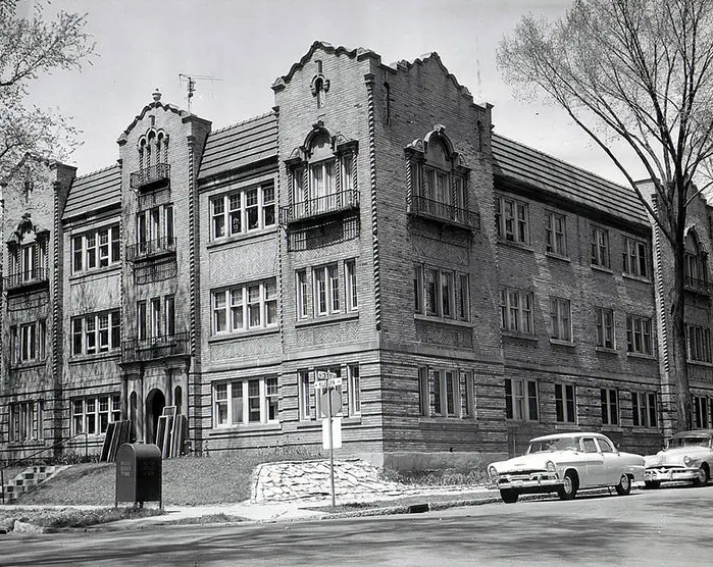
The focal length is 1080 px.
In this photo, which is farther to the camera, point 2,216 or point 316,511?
point 2,216

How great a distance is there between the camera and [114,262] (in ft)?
141

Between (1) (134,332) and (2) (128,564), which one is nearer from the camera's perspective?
(2) (128,564)

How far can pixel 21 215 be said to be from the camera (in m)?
46.8

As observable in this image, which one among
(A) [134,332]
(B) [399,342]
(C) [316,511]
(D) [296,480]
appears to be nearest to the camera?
(C) [316,511]

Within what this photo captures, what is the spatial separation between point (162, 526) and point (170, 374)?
59.9 ft

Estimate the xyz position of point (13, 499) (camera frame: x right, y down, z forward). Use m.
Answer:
(-10.43, 6.56, 32.80)

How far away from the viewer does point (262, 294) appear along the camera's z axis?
121 feet

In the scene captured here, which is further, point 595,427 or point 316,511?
point 595,427

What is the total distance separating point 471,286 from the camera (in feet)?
121

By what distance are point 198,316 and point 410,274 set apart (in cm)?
886

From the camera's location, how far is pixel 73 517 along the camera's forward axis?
2267 centimetres

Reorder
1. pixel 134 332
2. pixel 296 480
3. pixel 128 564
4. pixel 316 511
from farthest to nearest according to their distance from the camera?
1. pixel 134 332
2. pixel 296 480
3. pixel 316 511
4. pixel 128 564

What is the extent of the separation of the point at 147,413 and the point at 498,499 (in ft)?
61.0

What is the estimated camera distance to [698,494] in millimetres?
25572

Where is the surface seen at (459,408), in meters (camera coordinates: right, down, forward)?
(3.40, 4.13, 35.58)

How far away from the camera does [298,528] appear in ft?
60.1

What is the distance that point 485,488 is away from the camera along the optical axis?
98.7ft

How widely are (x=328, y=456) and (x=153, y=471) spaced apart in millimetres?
9470

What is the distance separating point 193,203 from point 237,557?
2681cm

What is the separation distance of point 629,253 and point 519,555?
36.5 m

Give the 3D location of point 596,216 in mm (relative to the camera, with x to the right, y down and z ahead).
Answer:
(10152, -2830, 45602)

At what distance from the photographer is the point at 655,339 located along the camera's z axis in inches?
1903
